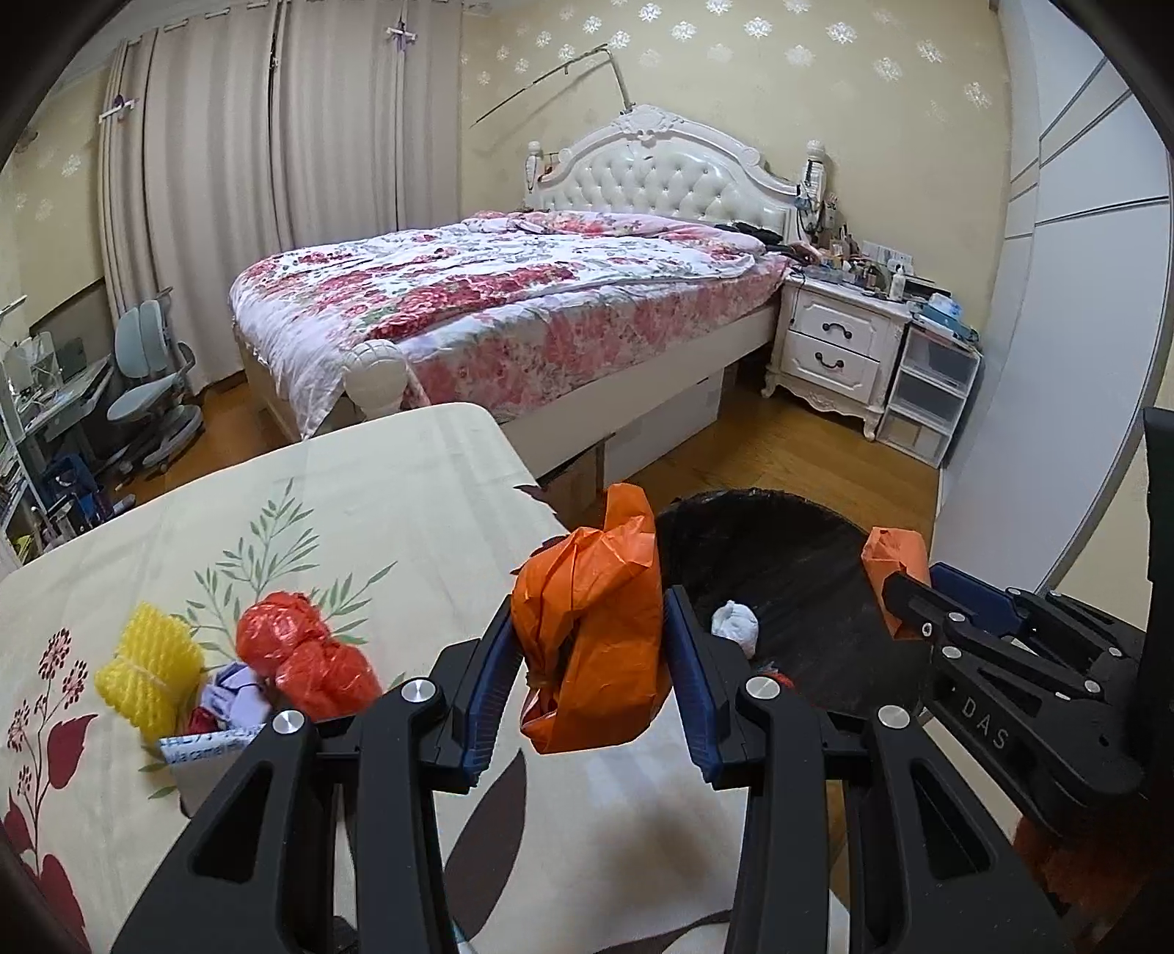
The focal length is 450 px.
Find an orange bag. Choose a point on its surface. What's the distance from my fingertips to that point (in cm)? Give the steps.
Where the fingertips would meet: pixel (589, 611), depth ≈ 13.1 cm
Orange bag: pixel (585, 604), depth ≈ 9.8 cm
Forward = object depth - fingertip depth = 9.8 - 13.1 = -3.3 cm
Right of the fingertips ≈ -0.1 cm
Down from the fingertips ≈ -1.0 cm
Total distance = sqrt(forward^2 + right^2 + down^2) = sqrt((-3.3)^2 + (-0.1)^2 + (-1.0)^2) = 3.4 cm
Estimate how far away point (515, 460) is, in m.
0.34
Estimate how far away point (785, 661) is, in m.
0.38
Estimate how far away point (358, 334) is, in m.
0.58
